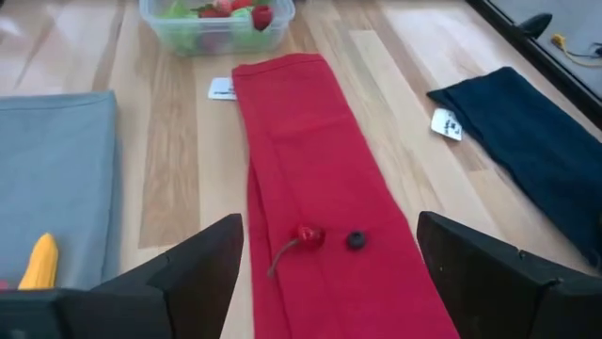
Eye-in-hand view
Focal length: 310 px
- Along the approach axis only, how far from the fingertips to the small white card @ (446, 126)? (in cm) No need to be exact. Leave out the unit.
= 25
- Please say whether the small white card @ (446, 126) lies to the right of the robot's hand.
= Yes
